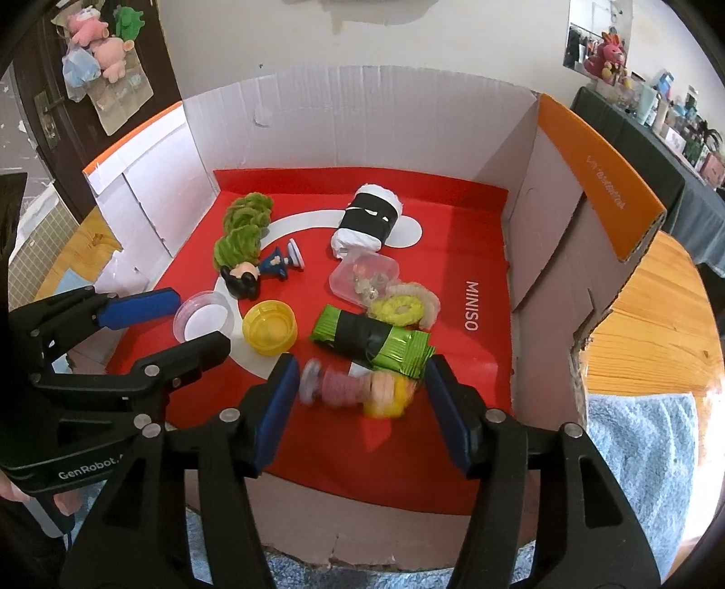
**Which of pixel (139, 344) and pixel (530, 439) is at the front, depth-wise?**
Pixel (530, 439)

**Depth to pixel (483, 374), please. Use cm.**
12.8 cm

**how far away is pixel (424, 110) from the camera in this shot
Use cm.**
15.1 cm

**Camera-to-pixel (180, 84) range in cm?**
93.0 cm

**Measure the straight-line distance from pixel (424, 110) to pixel (530, 439). Use cm.**
18.3 cm

**depth from camera for pixel (420, 409)
Use cm.**
12.1 cm

**Let me know the depth of pixel (369, 507). Use cm.**
9.3 cm

**I'm wondering how far pixel (139, 344) is from pixel (483, 374). Use cm.**
22.0 cm

